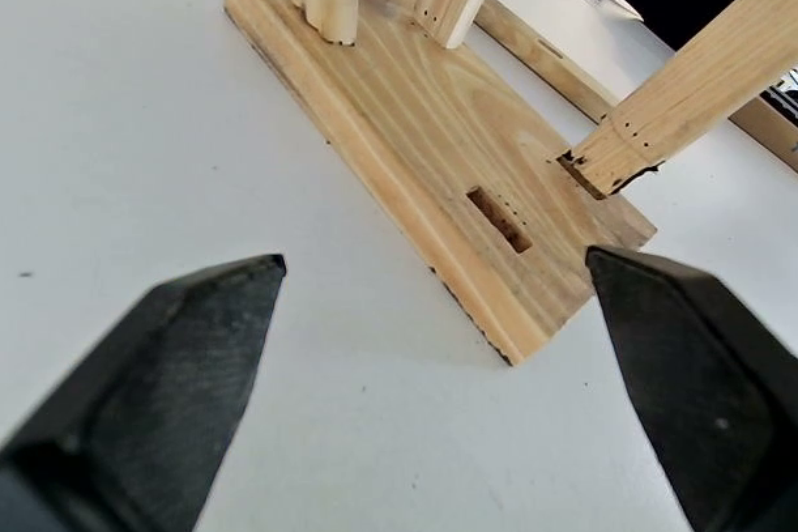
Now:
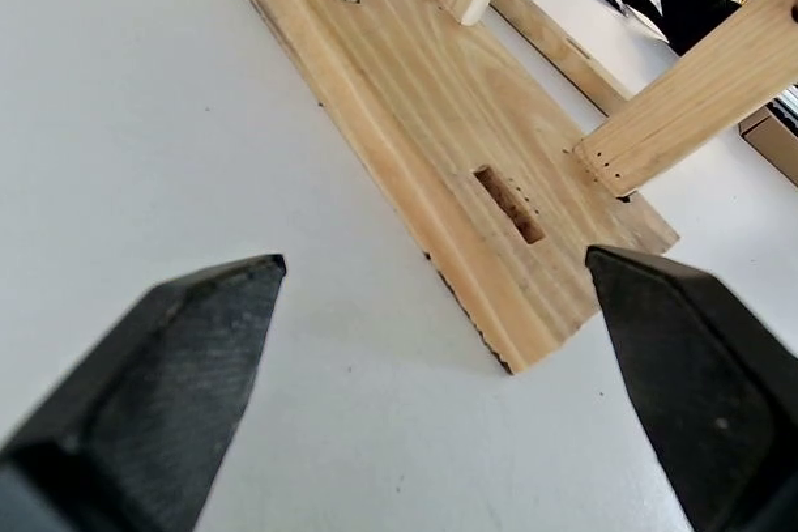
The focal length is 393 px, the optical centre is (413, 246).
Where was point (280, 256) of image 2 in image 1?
on the gripper
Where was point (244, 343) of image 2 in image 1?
on the gripper
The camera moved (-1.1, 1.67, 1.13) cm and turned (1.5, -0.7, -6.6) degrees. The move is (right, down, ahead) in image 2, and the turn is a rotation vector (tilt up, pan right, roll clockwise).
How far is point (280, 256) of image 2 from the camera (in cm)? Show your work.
Match in image 1: it moves with the camera, so can't triangulate
Depth by eye ≈ 9.3 cm
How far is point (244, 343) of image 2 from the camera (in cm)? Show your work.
Match in image 1: it moves with the camera, so can't triangulate
Depth by eye ≈ 8.1 cm
